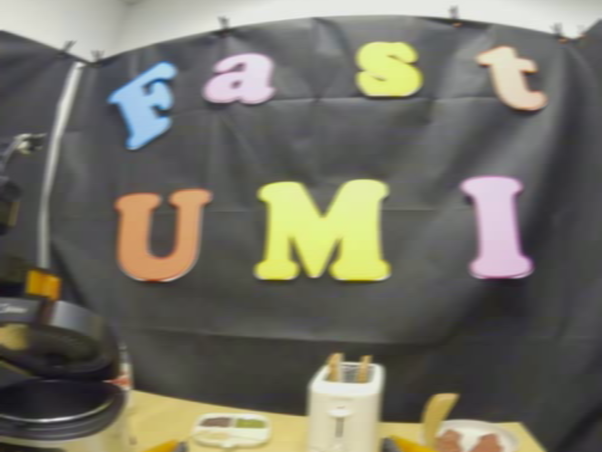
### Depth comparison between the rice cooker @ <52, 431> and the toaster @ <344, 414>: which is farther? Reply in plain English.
That's the toaster.

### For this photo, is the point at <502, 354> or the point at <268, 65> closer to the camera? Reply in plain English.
The point at <502, 354> is nearer the lens.

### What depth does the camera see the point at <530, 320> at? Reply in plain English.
0.830m from the camera.

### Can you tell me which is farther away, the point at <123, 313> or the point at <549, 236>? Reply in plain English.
The point at <123, 313> lies farther out.

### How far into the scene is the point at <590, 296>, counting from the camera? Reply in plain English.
It's roughly 0.801m from the lens.

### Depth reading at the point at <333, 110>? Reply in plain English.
Around 1.142m.

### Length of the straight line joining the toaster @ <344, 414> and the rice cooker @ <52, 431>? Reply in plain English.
It's about 0.459m.

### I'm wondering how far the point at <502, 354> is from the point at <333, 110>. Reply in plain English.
About 0.913m apart.

